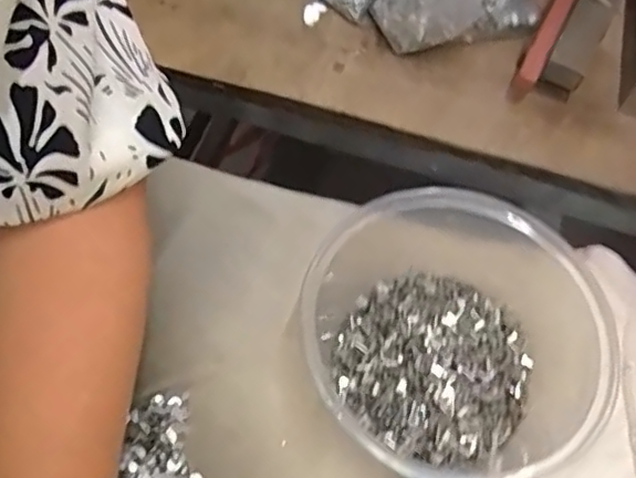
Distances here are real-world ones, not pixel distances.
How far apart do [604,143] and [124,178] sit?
11.87 inches

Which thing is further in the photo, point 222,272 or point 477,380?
point 222,272

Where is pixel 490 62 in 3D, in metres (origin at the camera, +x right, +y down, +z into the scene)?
(0.116, -0.118, 0.449)

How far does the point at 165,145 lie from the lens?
0.915ft

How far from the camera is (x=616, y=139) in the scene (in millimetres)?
420

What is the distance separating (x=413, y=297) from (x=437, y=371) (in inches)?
1.85

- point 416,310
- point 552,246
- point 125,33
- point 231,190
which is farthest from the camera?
point 231,190

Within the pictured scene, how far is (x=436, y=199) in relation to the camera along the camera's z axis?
33.8cm

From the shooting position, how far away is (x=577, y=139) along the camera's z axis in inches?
16.50

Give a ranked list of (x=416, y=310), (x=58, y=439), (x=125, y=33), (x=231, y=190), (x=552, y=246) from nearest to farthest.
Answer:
(x=58, y=439) → (x=125, y=33) → (x=552, y=246) → (x=416, y=310) → (x=231, y=190)

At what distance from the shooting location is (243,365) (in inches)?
13.78

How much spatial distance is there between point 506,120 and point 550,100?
0.118 ft

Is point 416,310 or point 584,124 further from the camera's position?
point 584,124

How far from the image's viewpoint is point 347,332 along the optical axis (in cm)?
36.2

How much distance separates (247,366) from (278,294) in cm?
4.5

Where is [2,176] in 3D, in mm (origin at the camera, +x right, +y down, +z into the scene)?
(-112, -22, 236)

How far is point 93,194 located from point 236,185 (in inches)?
6.30

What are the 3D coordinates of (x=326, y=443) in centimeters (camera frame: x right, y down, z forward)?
(0.4, 10.4, 33.4)

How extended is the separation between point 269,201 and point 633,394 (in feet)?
0.769

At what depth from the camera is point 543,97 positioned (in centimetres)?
43.3

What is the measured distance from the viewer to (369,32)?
0.443 meters

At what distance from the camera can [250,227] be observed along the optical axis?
0.394 metres

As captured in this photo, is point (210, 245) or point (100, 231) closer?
point (100, 231)
